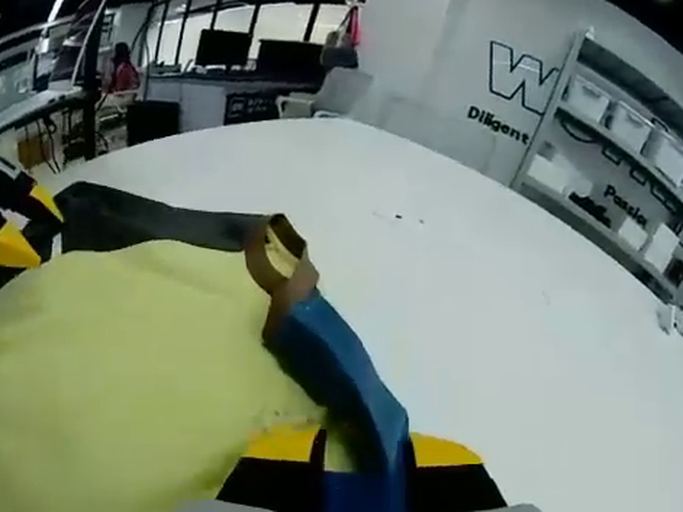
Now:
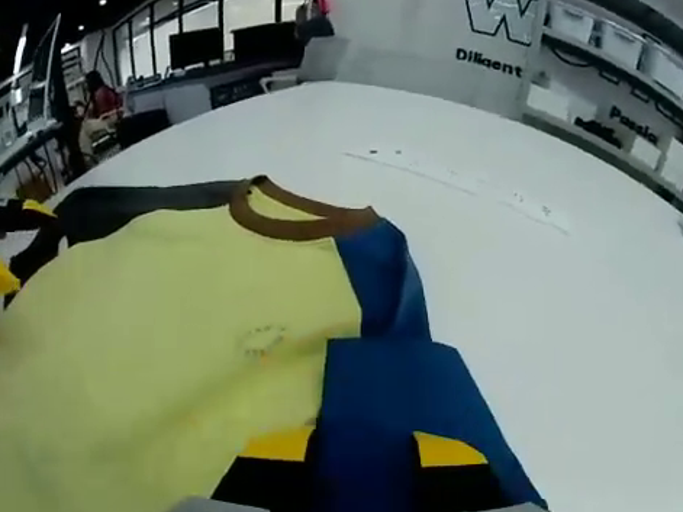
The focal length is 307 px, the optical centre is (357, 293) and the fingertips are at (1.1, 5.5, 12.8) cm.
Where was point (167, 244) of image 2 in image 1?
[171, 279]
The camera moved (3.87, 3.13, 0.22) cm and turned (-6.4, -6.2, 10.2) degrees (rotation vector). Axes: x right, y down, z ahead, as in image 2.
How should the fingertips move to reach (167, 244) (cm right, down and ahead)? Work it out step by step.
In image 1: (171, 279)
Lens distortion: too large to triangulate
Depth ~ 21.9 cm
Right of the camera ~ -15.9 cm
Down from the camera ~ -4.1 cm
From the fingertips = (right, down, depth) - fingertips = (-15.9, -4.1, 21.9) - (1.1, 5.5, 12.8) = (-17.0, -9.6, 9.1) cm
Between the fingers? no
